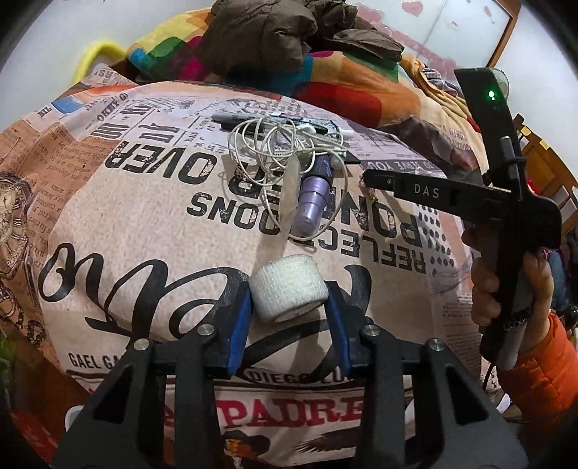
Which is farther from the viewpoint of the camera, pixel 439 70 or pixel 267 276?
pixel 439 70

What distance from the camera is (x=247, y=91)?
0.933 ft

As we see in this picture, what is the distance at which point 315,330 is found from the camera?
0.127 meters

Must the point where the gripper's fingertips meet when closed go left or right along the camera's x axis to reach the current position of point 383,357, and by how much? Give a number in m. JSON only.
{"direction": "right", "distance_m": 0.031}

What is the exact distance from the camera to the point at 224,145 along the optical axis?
0.651 ft

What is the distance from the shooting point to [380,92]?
0.350m

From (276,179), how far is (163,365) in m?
0.163

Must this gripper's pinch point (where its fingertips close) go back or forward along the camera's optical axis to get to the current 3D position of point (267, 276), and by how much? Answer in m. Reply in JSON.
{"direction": "back", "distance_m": 0.026}

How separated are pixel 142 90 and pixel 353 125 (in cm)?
34.7

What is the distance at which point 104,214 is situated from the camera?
0.128m

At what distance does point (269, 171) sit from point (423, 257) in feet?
0.543

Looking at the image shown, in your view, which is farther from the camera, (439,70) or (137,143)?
(439,70)

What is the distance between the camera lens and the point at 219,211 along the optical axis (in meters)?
0.157

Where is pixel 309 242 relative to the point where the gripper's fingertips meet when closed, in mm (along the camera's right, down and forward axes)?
(14, -27, 31)

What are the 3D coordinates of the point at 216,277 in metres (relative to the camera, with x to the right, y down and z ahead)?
(-0.046, 0.028, 0.131)

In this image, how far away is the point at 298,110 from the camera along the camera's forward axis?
0.907ft

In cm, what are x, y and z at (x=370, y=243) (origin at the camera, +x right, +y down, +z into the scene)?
(6.7, 0.9, 17.6)

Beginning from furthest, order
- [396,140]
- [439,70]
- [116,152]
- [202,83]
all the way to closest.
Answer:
[439,70] → [396,140] → [202,83] → [116,152]

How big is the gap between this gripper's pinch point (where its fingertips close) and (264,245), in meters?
0.037

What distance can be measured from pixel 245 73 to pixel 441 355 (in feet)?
1.468

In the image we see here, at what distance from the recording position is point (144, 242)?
0.128 meters

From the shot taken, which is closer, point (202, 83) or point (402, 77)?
point (202, 83)

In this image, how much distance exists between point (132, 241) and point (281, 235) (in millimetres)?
109

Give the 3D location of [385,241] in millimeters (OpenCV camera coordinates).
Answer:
(84, 8, 182)

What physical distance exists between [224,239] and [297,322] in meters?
0.072

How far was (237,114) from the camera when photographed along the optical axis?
21.9 centimetres

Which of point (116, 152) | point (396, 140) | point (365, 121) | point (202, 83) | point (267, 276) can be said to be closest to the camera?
point (267, 276)
